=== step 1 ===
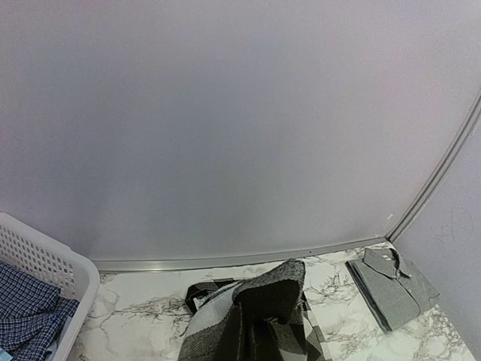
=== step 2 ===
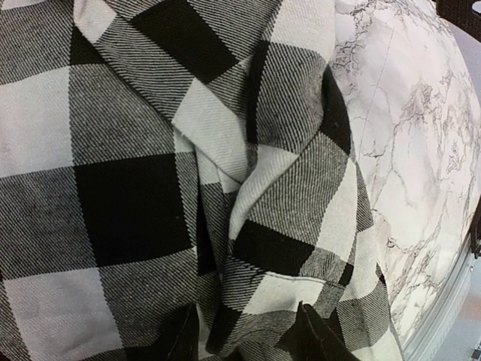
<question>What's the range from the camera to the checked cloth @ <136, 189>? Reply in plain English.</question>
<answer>The checked cloth @ <136, 189> sits 8.3 cm from the camera.</answer>
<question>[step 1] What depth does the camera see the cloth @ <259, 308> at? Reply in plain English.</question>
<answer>The camera sees the cloth @ <259, 308> at a depth of 8.5 cm.</answer>
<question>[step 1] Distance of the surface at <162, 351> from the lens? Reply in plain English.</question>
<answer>From where the picture was taken, the surface at <162, 351> is about 30.6 cm away.</answer>
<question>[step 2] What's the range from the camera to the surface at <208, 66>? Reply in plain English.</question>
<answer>The photo places the surface at <208, 66> at a depth of 8.7 cm.</answer>
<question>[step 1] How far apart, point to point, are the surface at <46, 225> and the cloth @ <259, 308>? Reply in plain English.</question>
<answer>The Euclidean distance from the surface at <46, 225> to the cloth @ <259, 308> measures 39.8 cm.</answer>
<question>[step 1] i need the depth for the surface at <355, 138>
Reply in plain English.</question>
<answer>Measured from the camera, the surface at <355, 138> is 42.8 cm away.</answer>
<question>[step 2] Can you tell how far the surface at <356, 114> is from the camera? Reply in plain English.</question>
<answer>The surface at <356, 114> is at a depth of 16.0 cm.</answer>
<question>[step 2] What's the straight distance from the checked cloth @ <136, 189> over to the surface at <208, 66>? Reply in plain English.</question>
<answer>The vector from the checked cloth @ <136, 189> to the surface at <208, 66> has a length of 5.2 cm.</answer>
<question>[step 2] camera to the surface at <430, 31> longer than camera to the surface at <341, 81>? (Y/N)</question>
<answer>Y</answer>
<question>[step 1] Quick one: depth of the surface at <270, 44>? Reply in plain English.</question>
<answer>Relative to the camera, the surface at <270, 44> sits at a depth of 27.9 cm.</answer>
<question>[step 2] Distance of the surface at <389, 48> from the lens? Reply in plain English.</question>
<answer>From where the picture was taken, the surface at <389, 48> is about 19.3 cm away.</answer>
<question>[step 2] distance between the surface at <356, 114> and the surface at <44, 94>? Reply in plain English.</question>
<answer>A straight line from the surface at <356, 114> to the surface at <44, 94> would be 17.6 cm long.</answer>
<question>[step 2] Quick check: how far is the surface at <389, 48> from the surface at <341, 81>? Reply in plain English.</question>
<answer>From the surface at <389, 48> to the surface at <341, 81> it is 10.2 cm.</answer>
